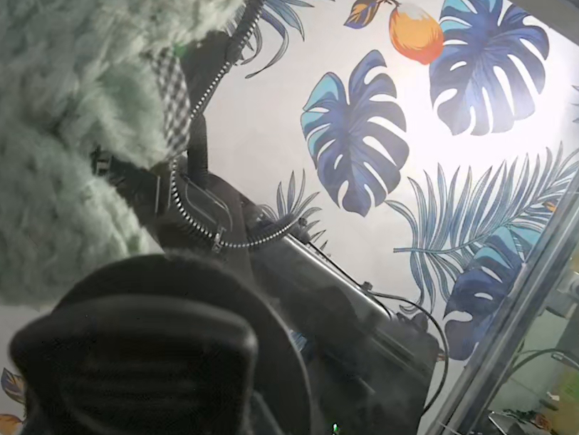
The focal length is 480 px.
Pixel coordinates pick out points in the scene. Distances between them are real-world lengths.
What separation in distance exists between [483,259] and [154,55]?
79.2cm

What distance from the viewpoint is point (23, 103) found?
10.2 centimetres

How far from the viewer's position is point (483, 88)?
0.81 m

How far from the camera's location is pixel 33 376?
0.07 metres

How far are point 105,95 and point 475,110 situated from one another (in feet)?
2.54

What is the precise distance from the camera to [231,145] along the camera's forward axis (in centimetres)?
73.1

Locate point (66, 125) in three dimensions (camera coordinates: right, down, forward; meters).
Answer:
(-0.054, -0.021, 0.107)

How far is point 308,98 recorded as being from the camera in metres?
0.75

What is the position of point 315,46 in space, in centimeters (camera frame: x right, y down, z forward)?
(3.5, -24.5, 74.3)

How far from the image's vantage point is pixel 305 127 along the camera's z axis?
2.472 feet

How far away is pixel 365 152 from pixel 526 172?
0.778 ft

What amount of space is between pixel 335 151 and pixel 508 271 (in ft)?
1.00

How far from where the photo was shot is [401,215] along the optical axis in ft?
2.64

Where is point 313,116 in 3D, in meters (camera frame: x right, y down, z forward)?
(0.030, -0.146, 0.754)

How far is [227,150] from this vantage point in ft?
2.40

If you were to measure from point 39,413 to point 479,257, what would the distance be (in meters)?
0.82

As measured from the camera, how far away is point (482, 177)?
2.701 feet
